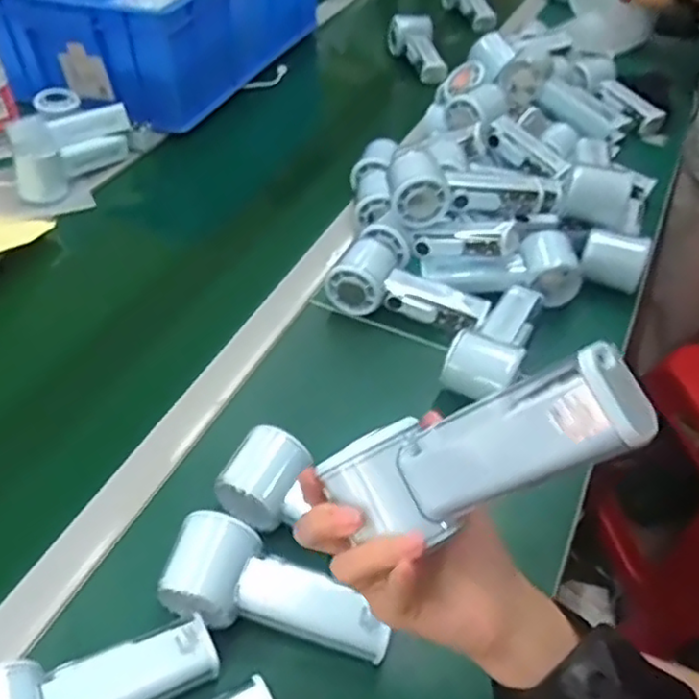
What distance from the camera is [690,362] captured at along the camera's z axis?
1023mm

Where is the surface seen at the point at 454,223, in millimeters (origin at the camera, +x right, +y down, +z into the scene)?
(107, -129, 689)

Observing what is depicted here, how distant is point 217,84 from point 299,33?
0.296m

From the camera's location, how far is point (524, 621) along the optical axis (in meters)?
0.350

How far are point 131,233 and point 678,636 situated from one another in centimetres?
113.9

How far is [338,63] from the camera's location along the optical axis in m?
1.496

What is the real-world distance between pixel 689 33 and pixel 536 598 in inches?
40.63

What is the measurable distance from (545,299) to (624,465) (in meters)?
0.667

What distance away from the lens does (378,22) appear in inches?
66.96

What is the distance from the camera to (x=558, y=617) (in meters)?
0.361

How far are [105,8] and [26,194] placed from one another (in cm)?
27.9

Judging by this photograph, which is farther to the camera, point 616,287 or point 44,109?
point 44,109

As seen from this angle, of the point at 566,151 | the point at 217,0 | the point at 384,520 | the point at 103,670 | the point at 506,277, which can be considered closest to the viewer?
the point at 384,520

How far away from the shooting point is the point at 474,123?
76.5 centimetres

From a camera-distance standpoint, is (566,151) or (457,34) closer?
(566,151)

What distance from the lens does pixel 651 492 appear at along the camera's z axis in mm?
1208

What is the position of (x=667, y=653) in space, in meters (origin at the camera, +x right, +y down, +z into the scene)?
(0.564, 0.540, 1.201)

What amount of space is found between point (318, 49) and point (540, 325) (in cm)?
95.5

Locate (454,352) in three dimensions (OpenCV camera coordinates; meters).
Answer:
(0.091, 0.003, 0.581)

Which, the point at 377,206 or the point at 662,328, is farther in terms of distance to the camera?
the point at 662,328

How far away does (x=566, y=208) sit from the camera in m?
0.719

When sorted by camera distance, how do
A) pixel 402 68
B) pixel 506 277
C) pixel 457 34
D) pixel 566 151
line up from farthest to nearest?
pixel 457 34 > pixel 402 68 > pixel 566 151 > pixel 506 277

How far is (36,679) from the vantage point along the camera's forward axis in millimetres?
374
